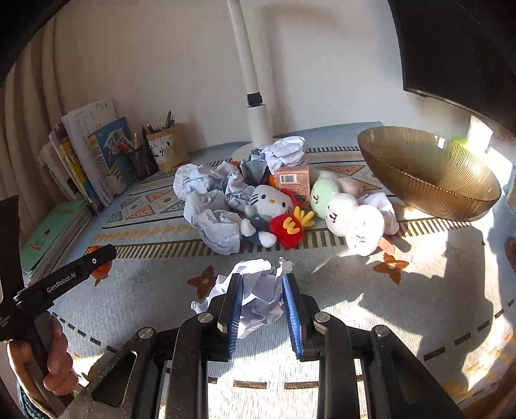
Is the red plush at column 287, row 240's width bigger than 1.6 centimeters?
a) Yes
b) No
a)

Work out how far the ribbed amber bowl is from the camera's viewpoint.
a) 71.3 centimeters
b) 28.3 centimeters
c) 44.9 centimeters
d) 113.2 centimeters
b)

